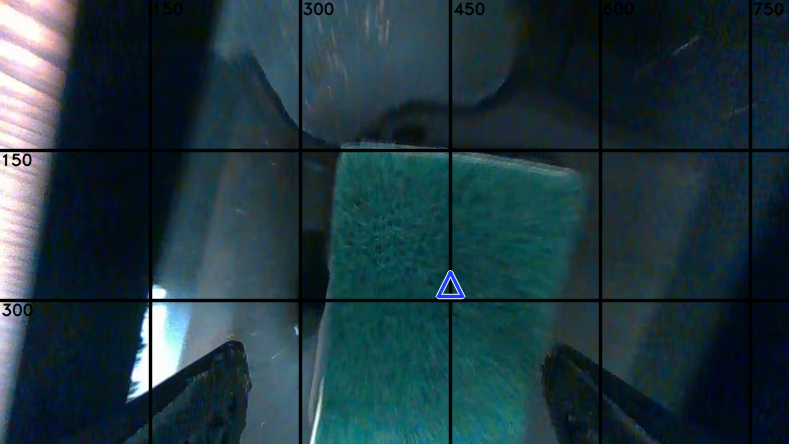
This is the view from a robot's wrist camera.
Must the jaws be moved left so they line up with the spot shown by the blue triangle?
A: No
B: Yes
A
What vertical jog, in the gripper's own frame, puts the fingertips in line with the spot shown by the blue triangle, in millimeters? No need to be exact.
up: 18 millimetres
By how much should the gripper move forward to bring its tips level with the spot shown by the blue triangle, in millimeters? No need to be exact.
8 millimetres
